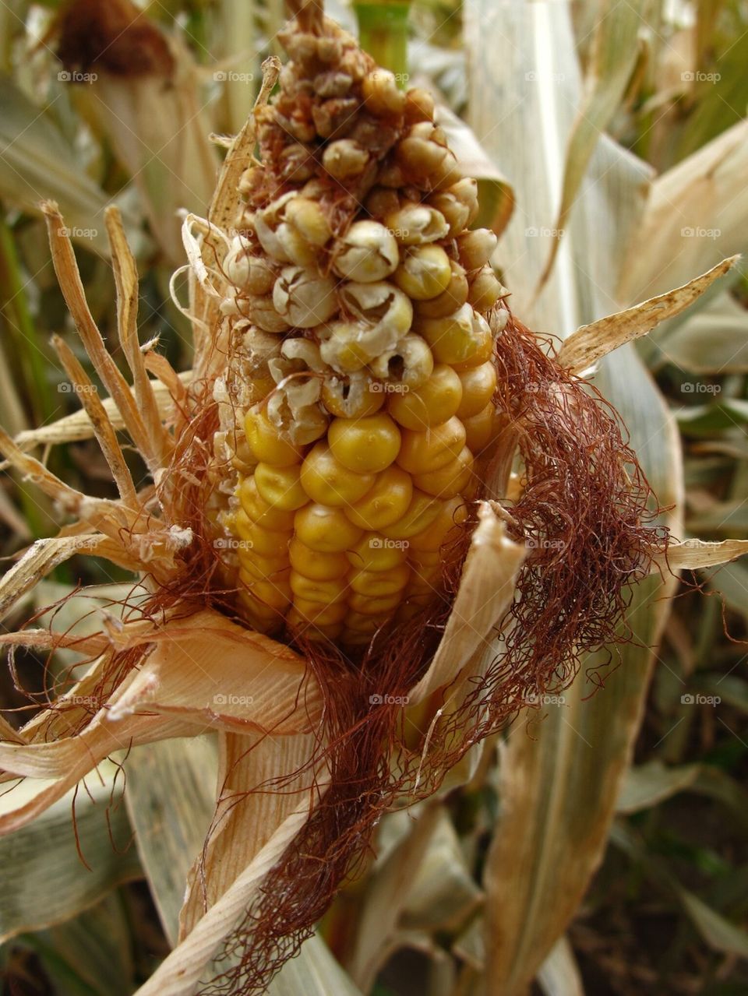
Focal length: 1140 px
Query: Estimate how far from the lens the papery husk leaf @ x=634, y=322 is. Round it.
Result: 8 inches
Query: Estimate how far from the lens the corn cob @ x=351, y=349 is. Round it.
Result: 7 inches
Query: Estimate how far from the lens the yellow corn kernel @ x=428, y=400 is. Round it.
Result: 7 inches
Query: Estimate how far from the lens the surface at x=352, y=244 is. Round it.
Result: 7 inches
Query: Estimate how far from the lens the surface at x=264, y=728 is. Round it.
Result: 8 inches
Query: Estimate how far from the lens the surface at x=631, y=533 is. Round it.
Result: 9 inches
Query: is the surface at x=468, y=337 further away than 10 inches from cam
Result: no
